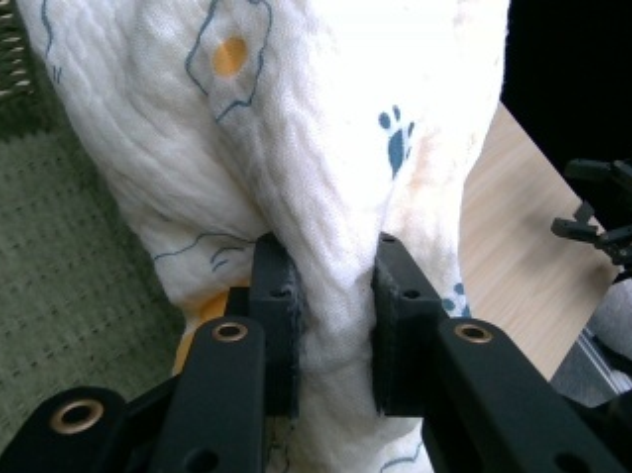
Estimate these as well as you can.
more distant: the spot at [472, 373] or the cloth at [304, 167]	The cloth at [304, 167]
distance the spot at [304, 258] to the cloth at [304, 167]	1.8 cm
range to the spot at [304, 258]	8.7 cm
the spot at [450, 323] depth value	7.7 cm
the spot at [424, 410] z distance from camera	8.2 cm
